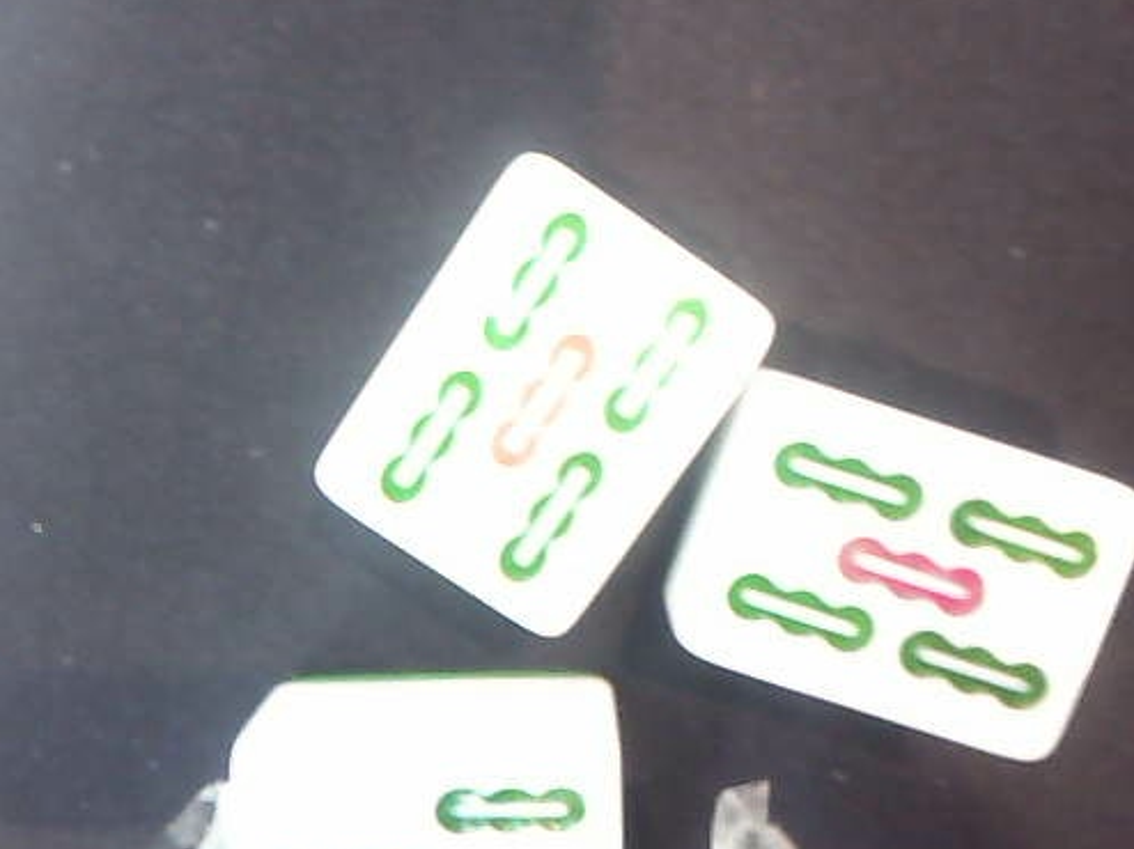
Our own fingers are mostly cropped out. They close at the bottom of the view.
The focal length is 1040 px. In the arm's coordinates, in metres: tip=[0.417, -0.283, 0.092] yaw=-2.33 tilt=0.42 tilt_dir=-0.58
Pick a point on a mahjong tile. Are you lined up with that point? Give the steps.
Mahjong tile: pixel (435, 840)
Spot straight below the gripper: (507, 734)
Gap right in the image ≈ -0.007 m
Gap up in the image ≈ -0.011 m
Image right, in the arm's axes = (cos(yaw), sin(yaw)) = (cos(-2.33), sin(-2.33)) = (-0.688, -0.725)
Image up, in the arm's axes = (-sin(yaw), cos(yaw)) = (0.725, -0.688)
Move = gap right × image right + gap up × image up = -0.007 × (-0.688, -0.725) + (-0.011) × (0.725, -0.688) = (-0.003, 0.013) m
New position = tip + move = (0.417, -0.283) + (-0.003, 0.013) = (0.414, -0.270) m
Distance to move = √((-0.003)² + 0.013²) = 0.013 m
Lined up (within 0.02 m)? 0.013 < 0.02, so yes
